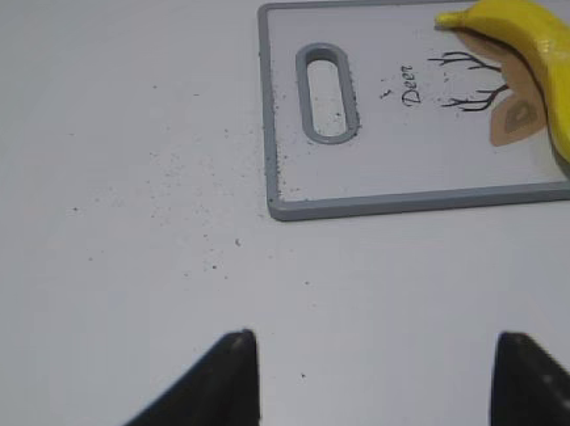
How far left or right should I steer the arm to line up with the banana at (515,21)?
A) left by 0.113 m
B) right by 0.113 m
Answer: B
you need to point at the banana at (515,21) - up or down in your camera picture?
A) up
B) down
Answer: A
how far do the fingers have to go forward to get to the banana at (515,21)
A) 0.418 m
B) 0.893 m
Answer: A
